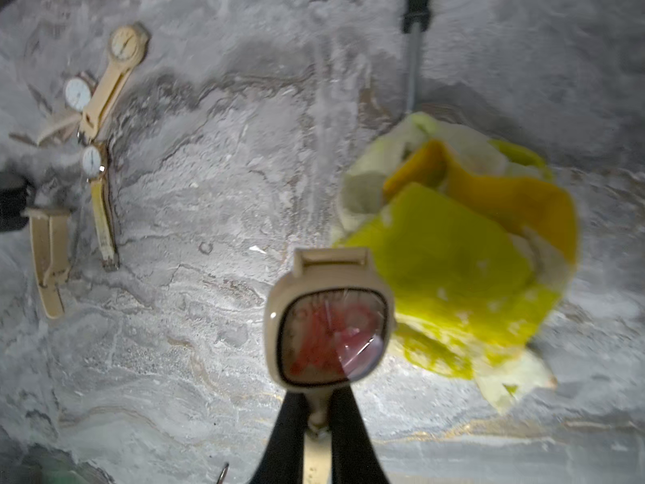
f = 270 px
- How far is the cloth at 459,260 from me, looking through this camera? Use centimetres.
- 13.0 centimetres from the camera.
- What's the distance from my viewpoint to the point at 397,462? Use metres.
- Roughly 0.219 metres.
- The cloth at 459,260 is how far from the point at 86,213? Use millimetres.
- Straight line: 347 millimetres.
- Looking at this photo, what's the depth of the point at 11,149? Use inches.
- That's 11.7 inches.
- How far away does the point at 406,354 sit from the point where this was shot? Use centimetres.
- Maybe 16.0 centimetres.
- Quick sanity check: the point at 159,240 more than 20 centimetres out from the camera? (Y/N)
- Y.
